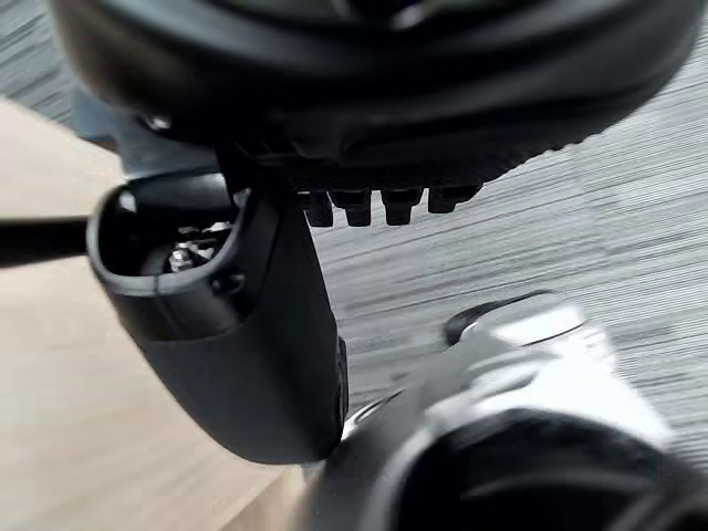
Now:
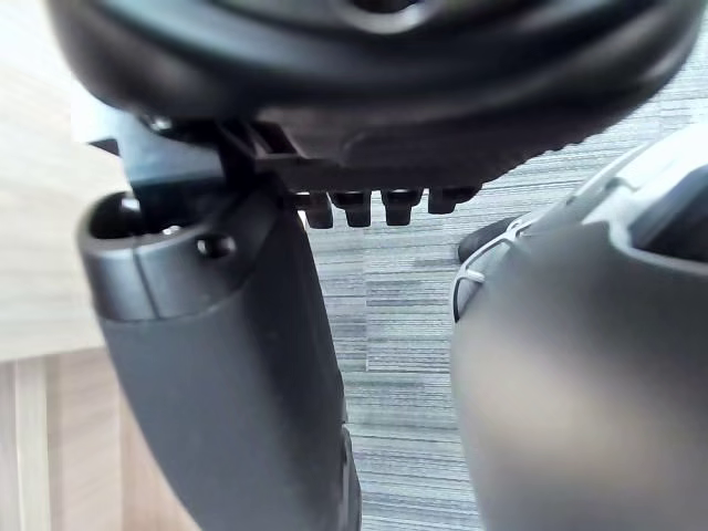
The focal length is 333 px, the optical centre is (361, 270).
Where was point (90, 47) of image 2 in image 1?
on the gripper
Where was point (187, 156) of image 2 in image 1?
moved
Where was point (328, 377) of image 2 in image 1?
on the gripper
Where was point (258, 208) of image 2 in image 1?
on the gripper
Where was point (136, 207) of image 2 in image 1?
on the gripper
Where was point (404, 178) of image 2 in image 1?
on the gripper
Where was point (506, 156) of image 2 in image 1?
on the gripper
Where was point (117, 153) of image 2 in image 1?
on the gripper
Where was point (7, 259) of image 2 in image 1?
out of view
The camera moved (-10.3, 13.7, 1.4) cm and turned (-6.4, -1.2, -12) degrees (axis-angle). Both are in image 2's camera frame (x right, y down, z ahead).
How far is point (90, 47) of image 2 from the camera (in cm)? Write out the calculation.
In image 1: it moves with the camera, so can't triangulate
Depth ≈ 4.1 cm
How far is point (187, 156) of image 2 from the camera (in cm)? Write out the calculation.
In image 1: it moved, so can't triangulate
Depth ≈ 5.3 cm
